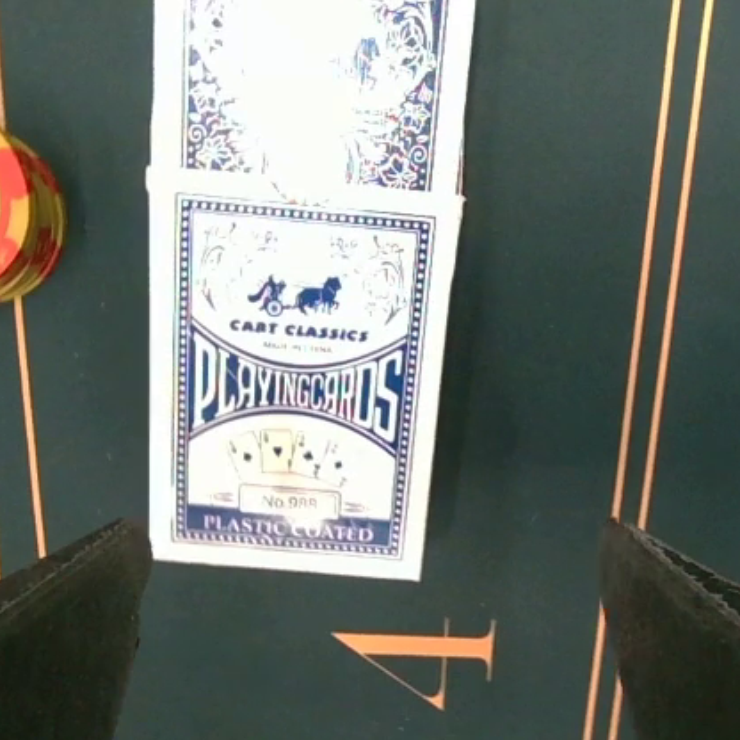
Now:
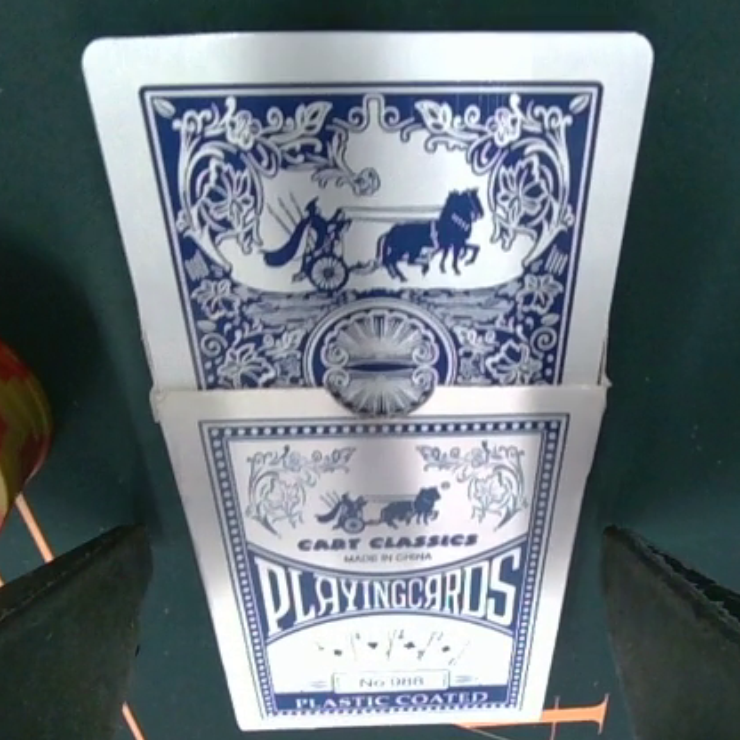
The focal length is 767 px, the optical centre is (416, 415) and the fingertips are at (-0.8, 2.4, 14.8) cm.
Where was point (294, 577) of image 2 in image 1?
[222, 360]
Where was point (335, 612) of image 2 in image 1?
[250, 406]
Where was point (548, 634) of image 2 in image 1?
[424, 462]
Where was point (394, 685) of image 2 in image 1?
[291, 507]
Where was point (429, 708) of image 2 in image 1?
[321, 546]
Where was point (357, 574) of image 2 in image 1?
[272, 362]
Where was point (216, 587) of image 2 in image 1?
[158, 364]
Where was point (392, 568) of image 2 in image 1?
[300, 360]
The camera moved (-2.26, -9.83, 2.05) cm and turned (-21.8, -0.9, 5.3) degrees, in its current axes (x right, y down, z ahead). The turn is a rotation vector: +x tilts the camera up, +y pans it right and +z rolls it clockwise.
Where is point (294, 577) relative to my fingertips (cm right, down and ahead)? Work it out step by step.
Same point in image 1: (222, 360)
Lens distortion: small
Without the rotation = (222, 360) rotated by (21.8, 0.9, -5.3) degrees = (196, 65)
Shift in y = 65 − 577 = -512 px
Pixels from centre = 65 − 415 = -350 px
Depth = (focal length × move down − pixels from centre × move ahead) / shift = (767 × (-9.83) − (-350) × 2.05) / (-512) = (-7539.61 − (-717.5)) / (-512) = -6822.11 / (-512) = 13.3 cm
Right of the camera = (x − centre x) × depth / focal length = (294 − 416) × 13.3 / 767 = -2.1 cm
Down from the camera = (y − centre y) × depth / focal length = (577 − 415) × 13.3 / 767 = 2.8 cm
Offset = (right, down, depth) − fingertips = (-2.1, 2.8, 13.3) − (-0.8, 2.4, 14.8) = (-1.3, 0.4, -1.5) cm
Between the fingers? yes
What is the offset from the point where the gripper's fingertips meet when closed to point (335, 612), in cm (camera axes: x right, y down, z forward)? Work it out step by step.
Same point in image 1: (250, 406)
Lens distortion: small
Without the rotation = (250, 406) rotated by (21.8, 0.9, -5.3) degrees = (236, 116)
Shift in y = 116 − 612 = -496 px
Pixels from centre = 116 − 415 = -299 px
Depth = (focal length × move down − pixels from centre × move ahead) / shift = (767 × (-9.83) − (-299) × 2.05) / (-496) = (-7539.61 − (-612.95)) / (-496) = -6926.66 / (-496) = 14.0 cm
Right of the camera = (x − centre x) × depth / focal length = (335 − 416) × 14.0 / 767 = -1.5 cm
Down from the camera = (y − centre y) × depth / focal length = (612 − 415) × 14.0 / 767 = 3.6 cm
Offset = (right, down, depth) − fingertips = (-1.5, 3.6, 14.0) − (-0.8, 2.4, 14.8) = (-0.7, 1.2, -0.8) cm
Between the fingers? yes
